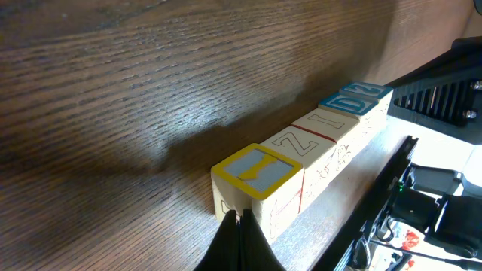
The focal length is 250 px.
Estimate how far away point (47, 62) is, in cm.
5.4
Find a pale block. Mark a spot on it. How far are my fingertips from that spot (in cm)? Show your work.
Where the fingertips would meet: at (239, 222), depth ≈ 9.5 cm
Pale block: at (257, 177), depth ≈ 9.7 cm
Forward = object depth − fingertip depth = 9.7 − 9.5 = 0.2 cm
Right of the fingertips ≈ 0.7 cm
Down from the fingertips ≈ -1.7 cm
Total distance = √(forward² + right² + down²) = √(0.2² + 0.7² + (-1.7)²) = 1.8 cm
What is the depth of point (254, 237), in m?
0.071
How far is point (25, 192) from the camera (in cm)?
5.9
